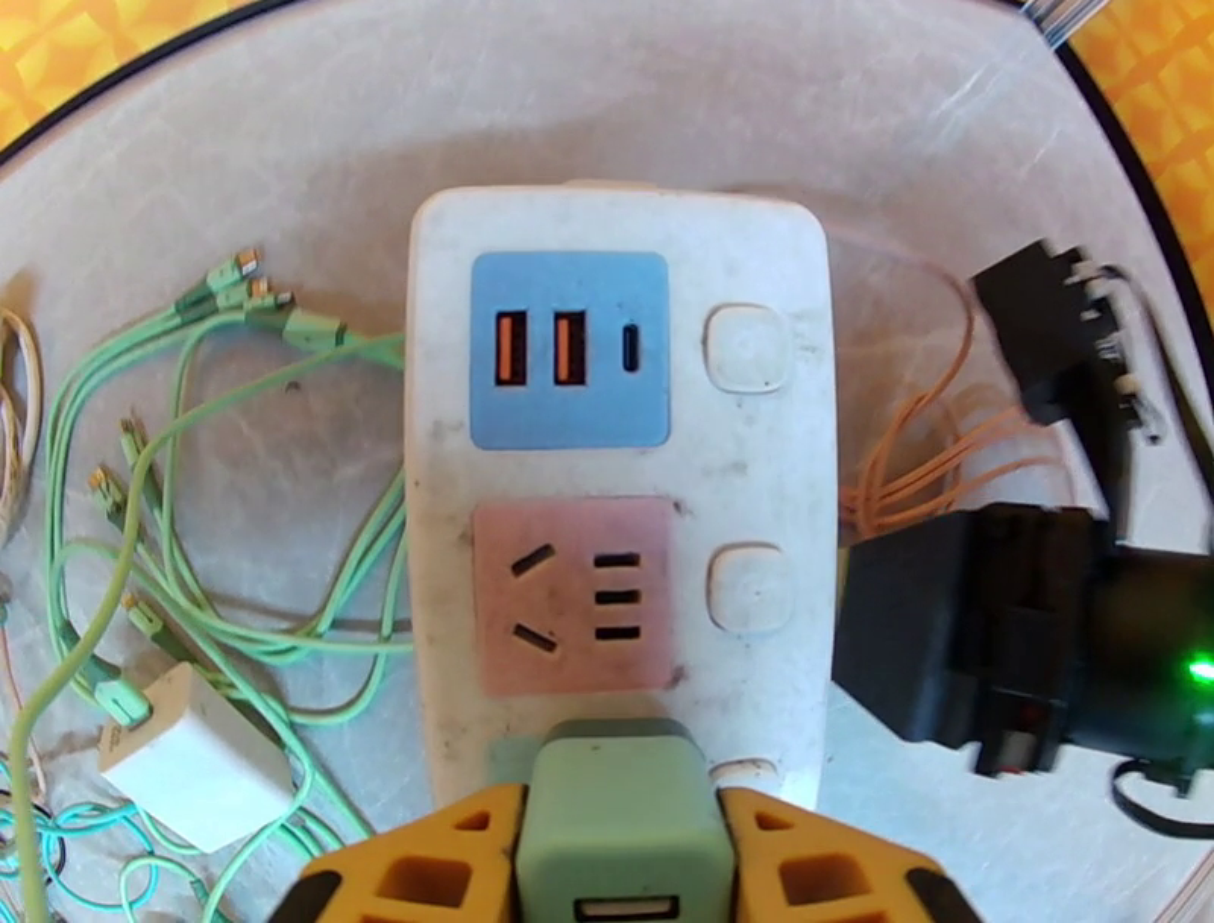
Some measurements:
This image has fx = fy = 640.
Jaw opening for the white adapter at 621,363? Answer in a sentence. The white adapter at 621,363 has a width of 7.6 centimetres.
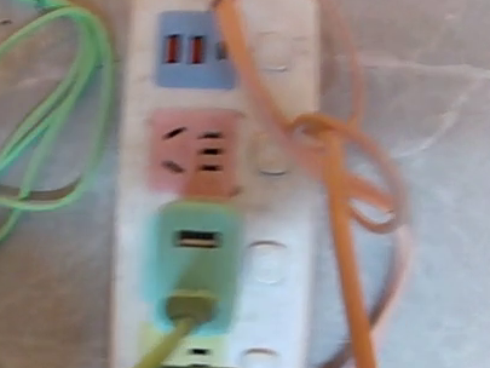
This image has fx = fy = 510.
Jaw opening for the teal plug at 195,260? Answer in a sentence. The teal plug at 195,260 has a width of 3.4 centimetres.
